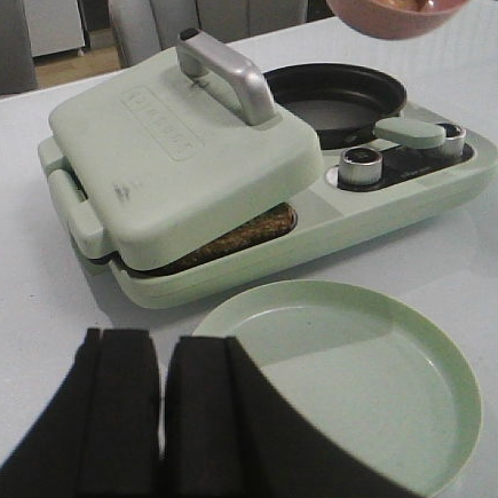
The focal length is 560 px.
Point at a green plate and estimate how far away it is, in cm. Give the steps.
Pixel: (360, 363)
Edges: (260, 287), (472, 450)
Size in the image = sqrt((472 - 260)^2 + (450 - 287)^2) = 267 px
True size ≈ 17.0 cm
Distance = focal length * true size / size in the image = 560 * 17.0 / 267 = 35.7 cm
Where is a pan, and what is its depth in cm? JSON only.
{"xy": [340, 100], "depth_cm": 60.8}
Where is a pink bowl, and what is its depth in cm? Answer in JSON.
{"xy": [368, 15], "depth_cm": 44.8}
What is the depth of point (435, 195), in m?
0.456
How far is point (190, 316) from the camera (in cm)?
44.1
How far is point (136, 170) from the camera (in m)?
0.429
